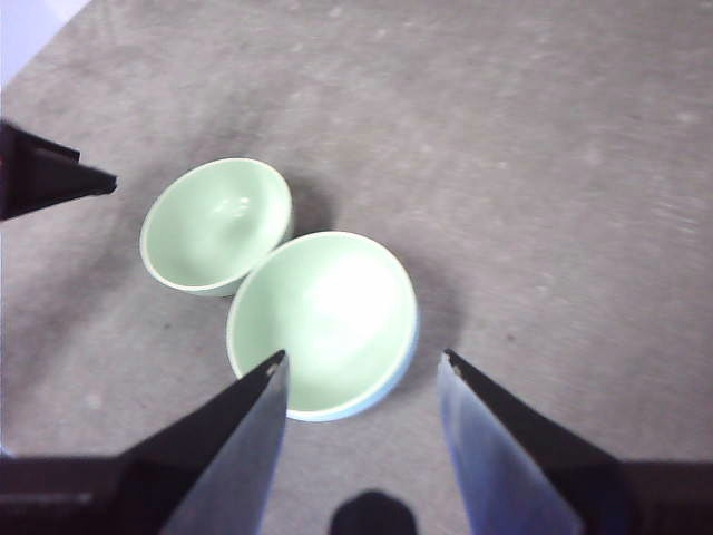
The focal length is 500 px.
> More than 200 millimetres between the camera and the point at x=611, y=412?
Yes
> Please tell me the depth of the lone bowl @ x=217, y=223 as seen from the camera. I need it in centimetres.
49.8 centimetres
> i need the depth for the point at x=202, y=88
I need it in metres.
0.609 metres
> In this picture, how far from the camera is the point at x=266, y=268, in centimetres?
39.3 centimetres
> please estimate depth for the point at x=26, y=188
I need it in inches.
12.7 inches
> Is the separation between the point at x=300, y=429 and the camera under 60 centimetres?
Yes
